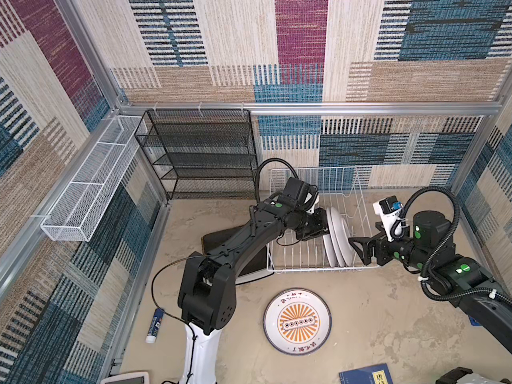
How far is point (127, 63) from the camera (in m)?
0.857
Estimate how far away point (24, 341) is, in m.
0.629
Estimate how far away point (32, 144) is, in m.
0.652
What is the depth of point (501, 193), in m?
0.980
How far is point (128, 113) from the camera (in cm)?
94.2
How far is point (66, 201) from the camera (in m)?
0.706
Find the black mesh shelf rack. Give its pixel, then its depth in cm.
(185, 148), 109.7 cm
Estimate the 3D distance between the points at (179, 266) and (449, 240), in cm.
83.2
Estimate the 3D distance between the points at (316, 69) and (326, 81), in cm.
4.7
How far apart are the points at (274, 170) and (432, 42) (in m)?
0.653
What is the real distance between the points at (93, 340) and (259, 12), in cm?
97.7
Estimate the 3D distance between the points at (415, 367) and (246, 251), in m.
0.579
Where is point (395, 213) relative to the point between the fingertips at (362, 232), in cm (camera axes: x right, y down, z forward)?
4.2, -4.4, -12.0
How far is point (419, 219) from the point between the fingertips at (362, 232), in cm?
19.7
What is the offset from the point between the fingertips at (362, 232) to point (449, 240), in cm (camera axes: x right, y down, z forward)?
11.7, 0.8, -20.0
